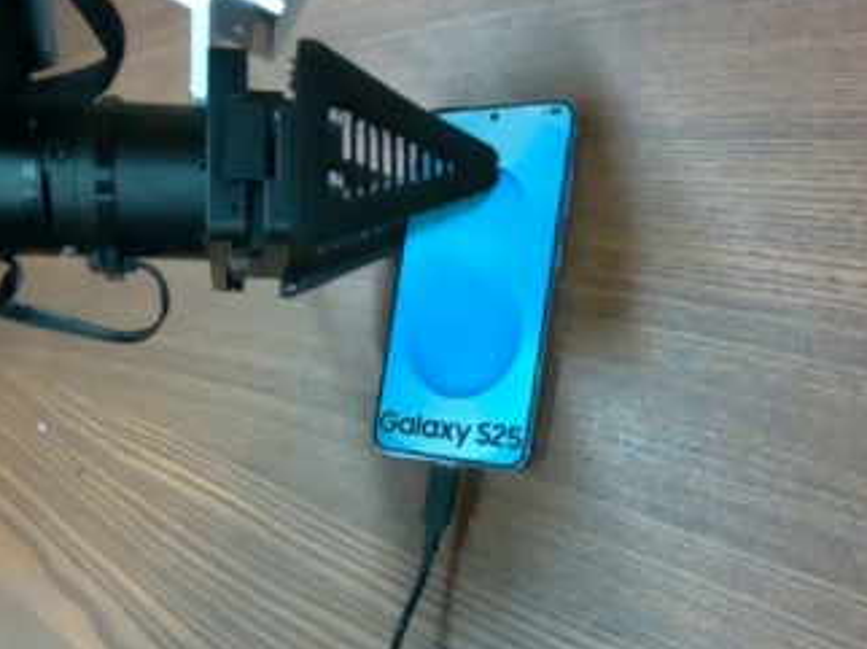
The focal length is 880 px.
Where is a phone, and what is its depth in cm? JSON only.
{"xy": [469, 332], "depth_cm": 35.2}
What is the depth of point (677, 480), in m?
0.294
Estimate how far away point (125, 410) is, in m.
0.538
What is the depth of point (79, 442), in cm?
57.2
